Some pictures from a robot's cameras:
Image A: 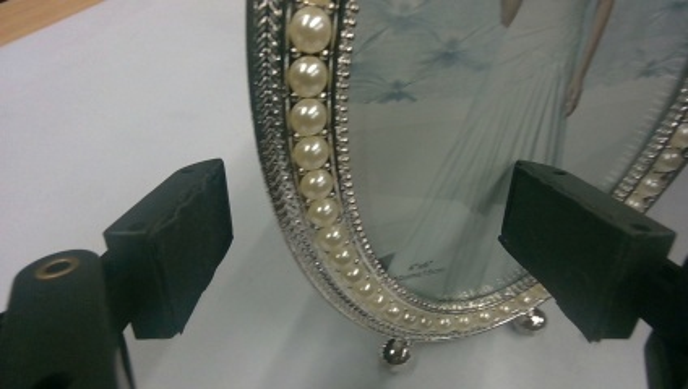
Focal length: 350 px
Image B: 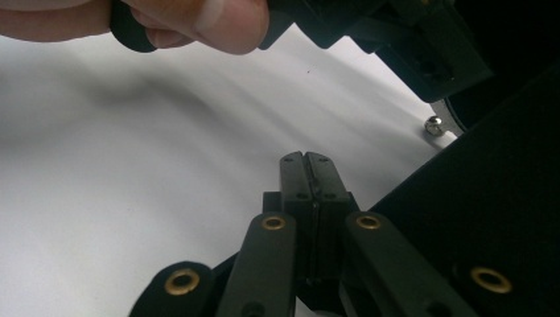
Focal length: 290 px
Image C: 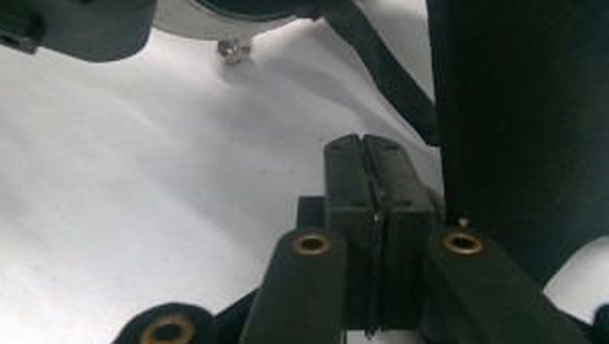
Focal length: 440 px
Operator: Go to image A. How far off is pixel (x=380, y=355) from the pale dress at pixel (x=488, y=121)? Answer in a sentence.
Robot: Going straight from the pale dress at pixel (x=488, y=121) to pixel (x=380, y=355) covers 96 millimetres.
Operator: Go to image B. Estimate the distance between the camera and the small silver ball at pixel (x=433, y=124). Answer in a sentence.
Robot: From where the picture was taken, the small silver ball at pixel (x=433, y=124) is about 163 millimetres away.
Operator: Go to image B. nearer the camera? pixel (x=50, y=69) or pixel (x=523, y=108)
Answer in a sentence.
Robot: Comparing pixel (x=50, y=69) and pixel (x=523, y=108), the smaller distance from the camera belongs to pixel (x=523, y=108).
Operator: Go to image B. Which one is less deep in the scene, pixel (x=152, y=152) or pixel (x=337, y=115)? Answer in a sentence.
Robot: The nearer to the camera, of pixel (x=152, y=152) and pixel (x=337, y=115), is pixel (x=152, y=152).
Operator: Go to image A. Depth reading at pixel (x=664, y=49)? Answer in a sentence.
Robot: Pixel (x=664, y=49) appears at a camera distance of 94 millimetres.
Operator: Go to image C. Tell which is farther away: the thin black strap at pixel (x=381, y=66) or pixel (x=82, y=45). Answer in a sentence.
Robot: Comparing pixel (x=82, y=45) and the thin black strap at pixel (x=381, y=66), the more distant object is the thin black strap at pixel (x=381, y=66).
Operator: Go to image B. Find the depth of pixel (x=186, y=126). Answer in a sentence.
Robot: The picture puts pixel (x=186, y=126) at a depth of 149 millimetres.
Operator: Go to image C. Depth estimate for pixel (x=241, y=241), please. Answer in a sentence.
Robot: Pixel (x=241, y=241) lies at roughly 123 millimetres from the camera.
